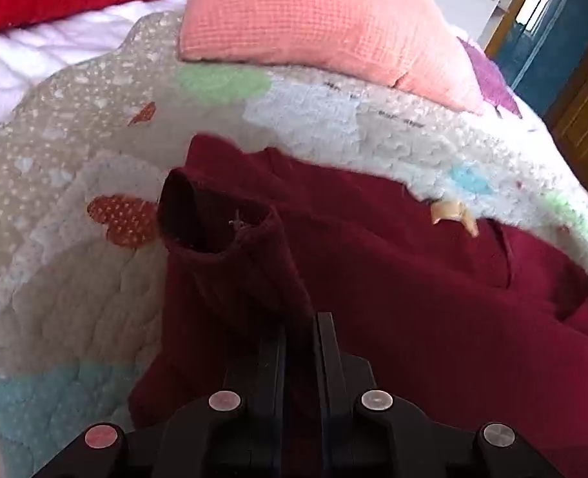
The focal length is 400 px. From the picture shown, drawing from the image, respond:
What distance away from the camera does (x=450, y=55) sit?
0.448m

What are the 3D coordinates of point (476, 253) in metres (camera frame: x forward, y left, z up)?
(0.277, -0.137, -0.011)

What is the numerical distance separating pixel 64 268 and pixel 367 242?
144 mm

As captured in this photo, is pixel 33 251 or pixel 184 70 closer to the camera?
pixel 33 251

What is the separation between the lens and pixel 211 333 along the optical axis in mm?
137

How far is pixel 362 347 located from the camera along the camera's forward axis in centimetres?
15.4

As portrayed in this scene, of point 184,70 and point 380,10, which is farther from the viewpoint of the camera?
point 380,10

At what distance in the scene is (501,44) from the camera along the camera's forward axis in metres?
2.231

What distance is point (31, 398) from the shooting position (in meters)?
0.120

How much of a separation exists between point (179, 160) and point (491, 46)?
274.1cm

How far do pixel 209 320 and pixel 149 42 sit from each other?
1.068ft

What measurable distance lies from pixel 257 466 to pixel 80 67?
336mm

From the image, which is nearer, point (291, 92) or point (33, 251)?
point (33, 251)

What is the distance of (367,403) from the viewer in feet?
0.246

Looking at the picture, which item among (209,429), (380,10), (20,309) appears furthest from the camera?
(380,10)

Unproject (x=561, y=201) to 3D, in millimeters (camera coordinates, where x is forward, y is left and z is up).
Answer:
(423, -342, 46)

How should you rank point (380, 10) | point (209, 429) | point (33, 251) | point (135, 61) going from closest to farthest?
1. point (209, 429)
2. point (33, 251)
3. point (135, 61)
4. point (380, 10)

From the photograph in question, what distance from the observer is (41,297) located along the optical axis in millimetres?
150

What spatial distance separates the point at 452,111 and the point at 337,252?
0.419m

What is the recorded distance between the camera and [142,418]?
121mm

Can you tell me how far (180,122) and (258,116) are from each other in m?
0.068

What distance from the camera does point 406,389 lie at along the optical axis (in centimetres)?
14.9

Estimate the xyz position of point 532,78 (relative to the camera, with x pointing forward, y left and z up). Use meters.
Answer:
(2.553, -1.900, 1.267)
